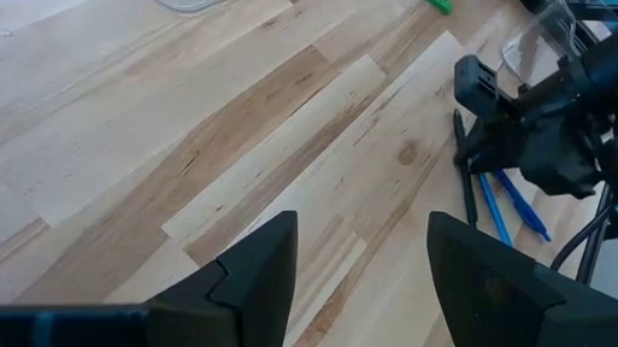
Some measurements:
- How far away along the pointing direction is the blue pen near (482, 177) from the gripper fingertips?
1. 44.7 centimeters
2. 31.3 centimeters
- 2
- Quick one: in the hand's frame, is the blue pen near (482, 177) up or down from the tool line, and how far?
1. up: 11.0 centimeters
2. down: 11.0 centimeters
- 2
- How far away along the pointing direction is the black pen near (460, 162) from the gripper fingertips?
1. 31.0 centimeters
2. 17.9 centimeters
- 1
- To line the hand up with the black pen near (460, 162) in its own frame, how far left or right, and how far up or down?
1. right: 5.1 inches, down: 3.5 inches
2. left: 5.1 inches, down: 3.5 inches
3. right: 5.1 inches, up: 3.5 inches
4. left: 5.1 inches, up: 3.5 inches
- 1
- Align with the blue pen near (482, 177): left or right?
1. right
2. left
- 1
